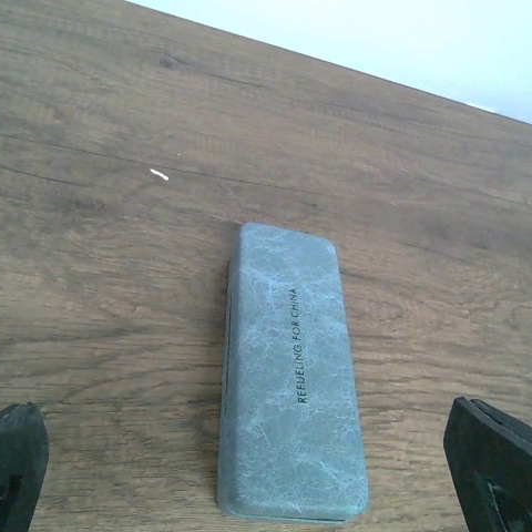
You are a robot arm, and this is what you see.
**How far away along the pointing direction is the grey case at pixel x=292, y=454 from the gripper fingertips?**
Around 7 cm

**Would the gripper have to move left or right to meet the grey case?**
Right

**Seen from my wrist camera, is the grey case above or below my line, and how far?**
9 cm down

